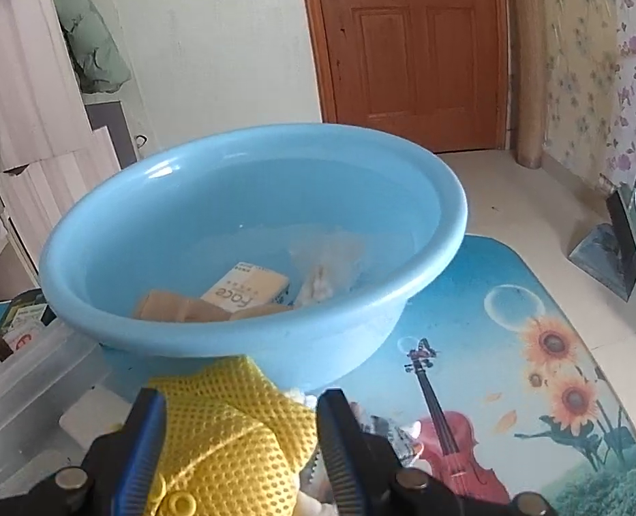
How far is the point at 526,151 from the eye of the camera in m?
1.642

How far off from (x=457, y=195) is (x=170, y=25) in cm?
146.9

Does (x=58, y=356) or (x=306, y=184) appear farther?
(x=306, y=184)

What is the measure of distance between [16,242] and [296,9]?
48.38 inches

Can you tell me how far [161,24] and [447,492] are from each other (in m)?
1.612

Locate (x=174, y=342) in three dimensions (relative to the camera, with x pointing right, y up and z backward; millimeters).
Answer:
(-50, -30, -140)

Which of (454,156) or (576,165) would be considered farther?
(454,156)

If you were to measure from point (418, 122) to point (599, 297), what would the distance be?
1026 mm

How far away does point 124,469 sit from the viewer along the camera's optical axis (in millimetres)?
73

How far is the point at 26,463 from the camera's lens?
0.580 ft

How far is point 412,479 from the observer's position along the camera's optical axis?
0.076 meters

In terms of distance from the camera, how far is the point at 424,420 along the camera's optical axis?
0.209 meters

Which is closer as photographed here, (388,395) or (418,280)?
(418,280)

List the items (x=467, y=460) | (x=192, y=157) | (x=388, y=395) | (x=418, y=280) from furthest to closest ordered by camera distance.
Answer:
(x=192, y=157), (x=388, y=395), (x=467, y=460), (x=418, y=280)

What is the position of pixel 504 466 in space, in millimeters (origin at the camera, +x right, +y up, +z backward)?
(100, -102, -179)

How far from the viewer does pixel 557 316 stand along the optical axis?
0.262 meters

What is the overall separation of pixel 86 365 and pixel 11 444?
0.065m

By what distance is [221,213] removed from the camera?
1.089ft

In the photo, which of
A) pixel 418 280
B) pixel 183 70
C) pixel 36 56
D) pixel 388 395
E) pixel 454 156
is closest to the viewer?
pixel 418 280

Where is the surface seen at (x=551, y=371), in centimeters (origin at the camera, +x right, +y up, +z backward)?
(14.9, -6.6, -22.5)

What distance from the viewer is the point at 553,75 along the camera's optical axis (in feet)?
4.630

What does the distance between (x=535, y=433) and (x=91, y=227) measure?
0.302 m

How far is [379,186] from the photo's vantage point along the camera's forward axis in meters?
0.296
